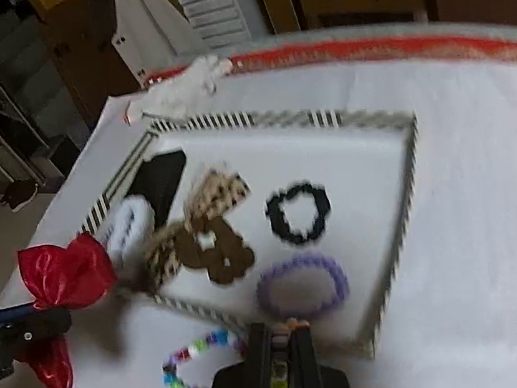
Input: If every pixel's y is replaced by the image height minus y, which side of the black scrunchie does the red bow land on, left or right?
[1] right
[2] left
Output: [2] left
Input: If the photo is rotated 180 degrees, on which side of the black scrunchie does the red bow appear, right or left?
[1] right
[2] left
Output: [1] right
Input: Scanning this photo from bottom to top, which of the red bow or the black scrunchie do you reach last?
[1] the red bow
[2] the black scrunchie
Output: [2] the black scrunchie
